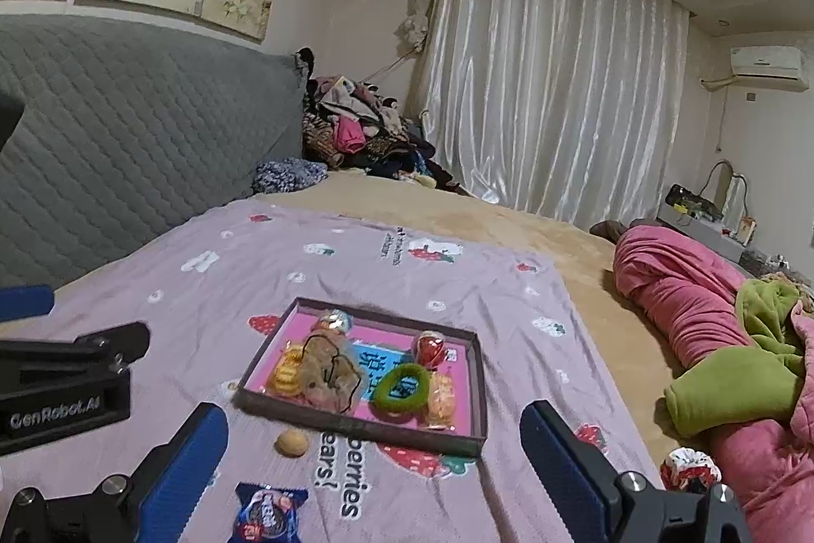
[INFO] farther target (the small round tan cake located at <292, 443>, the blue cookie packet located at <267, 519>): The small round tan cake
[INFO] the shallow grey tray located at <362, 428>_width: 323 mm
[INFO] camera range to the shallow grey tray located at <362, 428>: 410 mm
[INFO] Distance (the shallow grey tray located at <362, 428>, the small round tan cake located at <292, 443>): 85 mm
